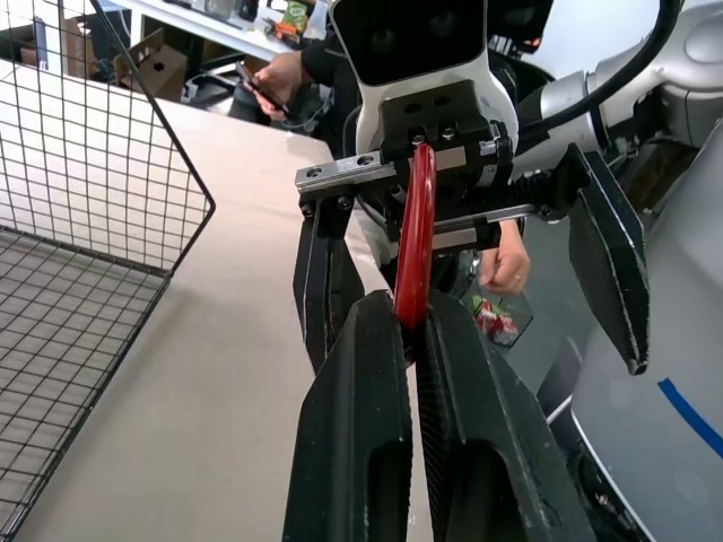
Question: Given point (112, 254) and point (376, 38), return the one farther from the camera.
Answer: point (112, 254)

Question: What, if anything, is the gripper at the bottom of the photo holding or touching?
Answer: It is holding a slender, glossy red object.

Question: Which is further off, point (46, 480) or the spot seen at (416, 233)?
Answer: point (46, 480)

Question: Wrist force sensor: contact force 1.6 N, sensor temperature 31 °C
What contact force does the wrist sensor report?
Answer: 1.6 N

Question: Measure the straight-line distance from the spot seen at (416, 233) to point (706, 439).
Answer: 26.7 centimeters

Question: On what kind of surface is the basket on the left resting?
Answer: A pale, flat tabletop

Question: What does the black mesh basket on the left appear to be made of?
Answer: Metal wire

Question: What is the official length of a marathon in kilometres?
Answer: 42.195 kilometres

